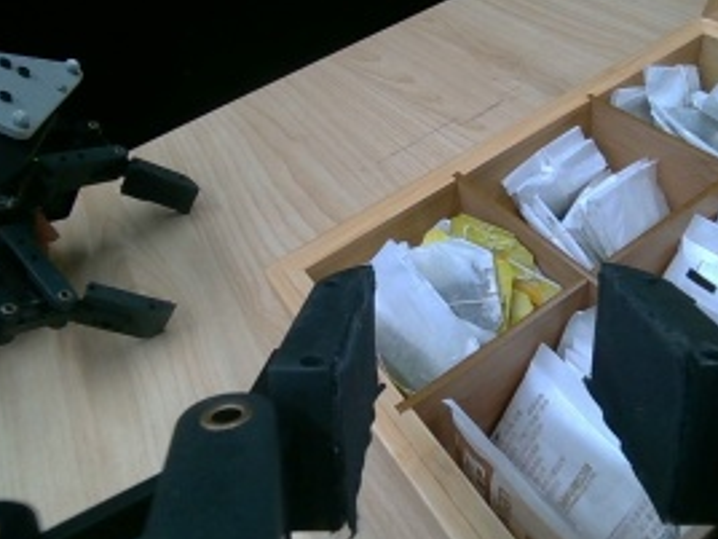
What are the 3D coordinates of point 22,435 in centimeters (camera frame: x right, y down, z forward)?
(-15.2, 7.6, 29.0)

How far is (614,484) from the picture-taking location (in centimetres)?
14.9

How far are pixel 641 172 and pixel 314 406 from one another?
0.181 metres

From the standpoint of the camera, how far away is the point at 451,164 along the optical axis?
22.3 cm

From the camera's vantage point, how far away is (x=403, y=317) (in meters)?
0.187

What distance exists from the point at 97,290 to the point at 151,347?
4.0cm

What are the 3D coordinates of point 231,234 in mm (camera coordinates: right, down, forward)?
(-72, -20, 352)

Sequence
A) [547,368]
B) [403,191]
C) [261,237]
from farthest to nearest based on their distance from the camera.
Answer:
[261,237] > [403,191] > [547,368]

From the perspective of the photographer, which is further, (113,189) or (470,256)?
(113,189)

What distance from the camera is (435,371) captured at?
18.1cm

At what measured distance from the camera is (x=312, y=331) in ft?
0.273

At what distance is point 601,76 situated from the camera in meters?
0.236

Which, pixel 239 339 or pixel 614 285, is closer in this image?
pixel 614 285

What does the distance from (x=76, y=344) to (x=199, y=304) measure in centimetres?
6.6

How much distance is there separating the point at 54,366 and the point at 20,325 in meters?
0.058

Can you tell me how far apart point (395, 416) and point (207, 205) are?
0.837 ft

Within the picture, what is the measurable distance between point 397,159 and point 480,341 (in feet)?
0.646

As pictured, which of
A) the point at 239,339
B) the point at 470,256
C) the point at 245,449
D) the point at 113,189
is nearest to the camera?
the point at 245,449

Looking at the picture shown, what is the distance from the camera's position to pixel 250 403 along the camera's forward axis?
7.2 cm

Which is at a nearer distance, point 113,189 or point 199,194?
point 199,194

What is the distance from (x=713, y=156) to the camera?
0.618ft

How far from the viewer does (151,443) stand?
267 mm

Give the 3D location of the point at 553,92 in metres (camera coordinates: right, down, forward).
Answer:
(0.126, -0.115, 0.362)
